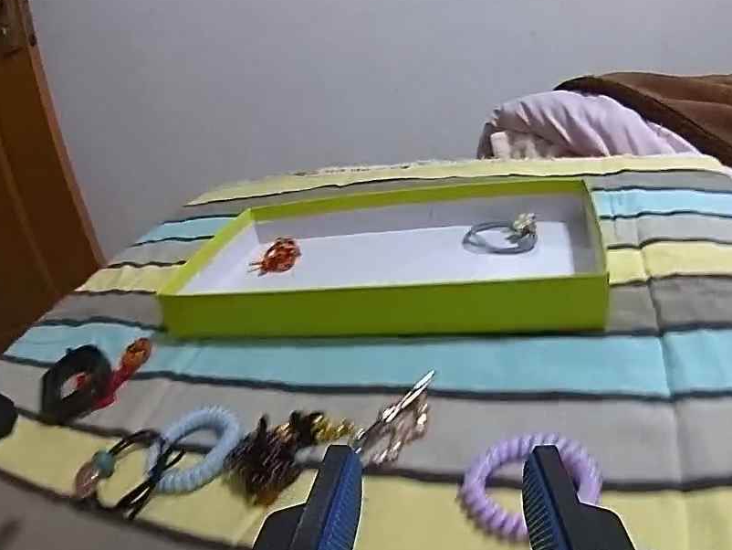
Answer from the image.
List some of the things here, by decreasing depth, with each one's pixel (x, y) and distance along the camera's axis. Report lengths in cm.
1. green box: [378, 263], 39.2 cm
2. light blue spiral hair tie: [222, 420], 26.2 cm
3. gold hair clip: [405, 421], 25.4 cm
4. brown beaded hair tie: [264, 463], 22.4 cm
5. purple spiral hair tie: [507, 525], 19.3 cm

